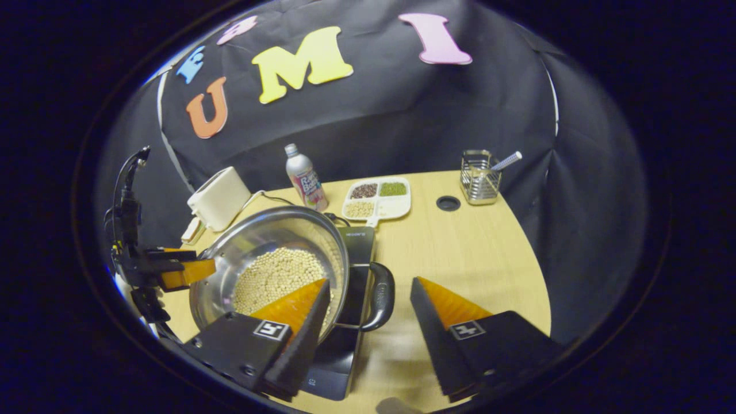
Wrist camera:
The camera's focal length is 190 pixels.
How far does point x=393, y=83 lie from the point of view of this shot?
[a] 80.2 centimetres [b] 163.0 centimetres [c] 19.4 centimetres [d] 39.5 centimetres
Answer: d
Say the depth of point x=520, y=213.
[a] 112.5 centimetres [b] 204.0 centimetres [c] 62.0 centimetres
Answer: c
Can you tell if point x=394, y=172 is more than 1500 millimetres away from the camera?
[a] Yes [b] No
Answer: b
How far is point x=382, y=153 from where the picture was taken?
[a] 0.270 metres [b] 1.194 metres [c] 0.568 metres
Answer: c
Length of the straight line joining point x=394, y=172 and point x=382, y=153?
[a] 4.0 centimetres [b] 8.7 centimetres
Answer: b
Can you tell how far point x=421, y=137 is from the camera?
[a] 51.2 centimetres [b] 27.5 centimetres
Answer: a
